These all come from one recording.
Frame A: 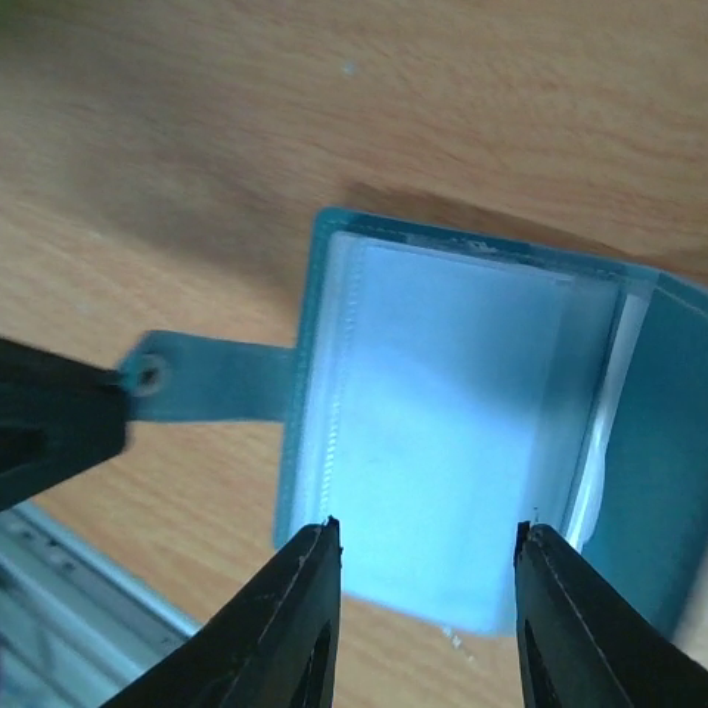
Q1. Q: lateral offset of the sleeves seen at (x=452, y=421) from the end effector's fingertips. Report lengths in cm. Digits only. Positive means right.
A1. 0.6

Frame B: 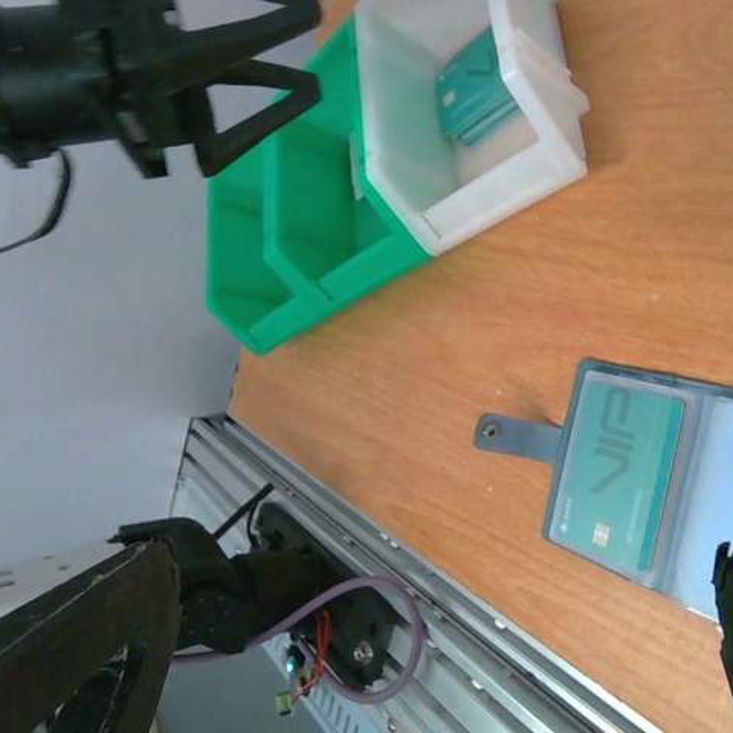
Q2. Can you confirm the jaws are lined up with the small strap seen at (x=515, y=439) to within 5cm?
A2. No

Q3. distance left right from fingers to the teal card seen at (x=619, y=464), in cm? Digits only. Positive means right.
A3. 8.7

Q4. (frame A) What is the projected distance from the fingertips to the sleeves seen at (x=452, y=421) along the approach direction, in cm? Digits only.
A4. 4.7

